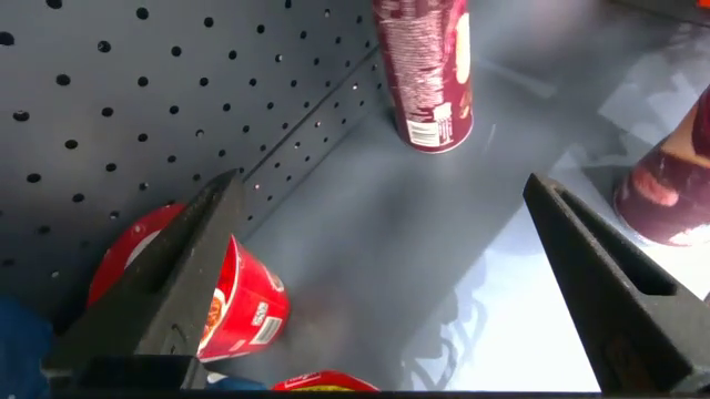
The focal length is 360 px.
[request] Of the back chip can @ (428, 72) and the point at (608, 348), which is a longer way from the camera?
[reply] The back chip can @ (428, 72).
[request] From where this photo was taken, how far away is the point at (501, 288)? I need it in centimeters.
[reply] 26.1 centimeters.
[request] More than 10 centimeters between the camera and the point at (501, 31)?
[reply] Yes.
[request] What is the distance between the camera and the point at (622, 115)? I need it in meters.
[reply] 0.290 meters.
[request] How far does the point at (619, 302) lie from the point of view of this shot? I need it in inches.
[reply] 3.1 inches.
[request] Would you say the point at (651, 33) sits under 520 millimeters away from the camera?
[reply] Yes.
